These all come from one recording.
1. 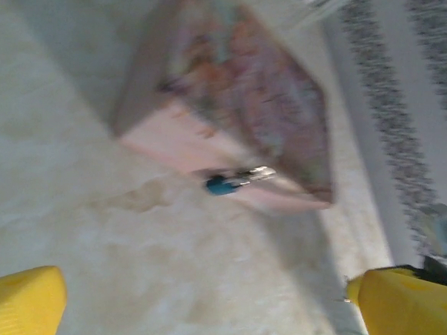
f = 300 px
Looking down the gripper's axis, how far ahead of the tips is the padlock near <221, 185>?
About 19.6 cm.
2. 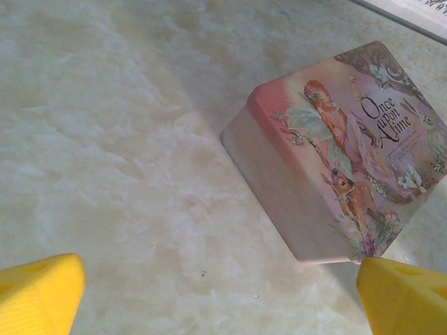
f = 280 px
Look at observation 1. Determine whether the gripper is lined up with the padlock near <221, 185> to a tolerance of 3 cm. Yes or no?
No.
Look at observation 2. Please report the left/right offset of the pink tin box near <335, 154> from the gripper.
10.4 cm to the right.
